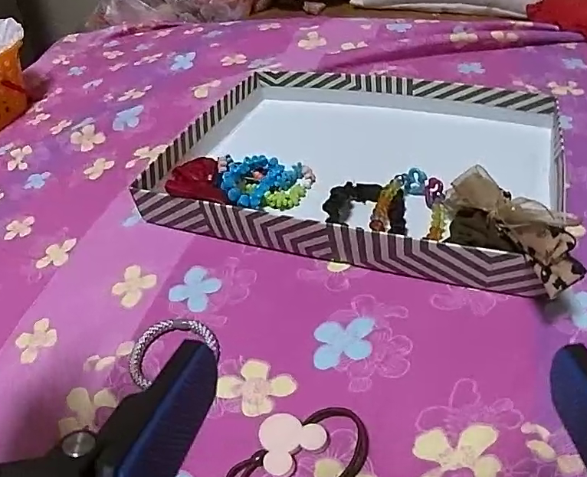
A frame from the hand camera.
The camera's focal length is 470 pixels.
Guess how far the spot at pixel column 524, row 458 is from the lens.
Answer:
19 cm
Give me the direct distance from the spot at pixel column 375, row 272 to the spot at pixel column 499, row 223.
Answer:
9 cm
Give me the range from the camera to the spot at pixel column 570, row 393.
Answer:
9 cm
how much further is the spot at pixel column 132, row 148 than the spot at pixel column 375, row 272 from the cam
Answer:
19 cm
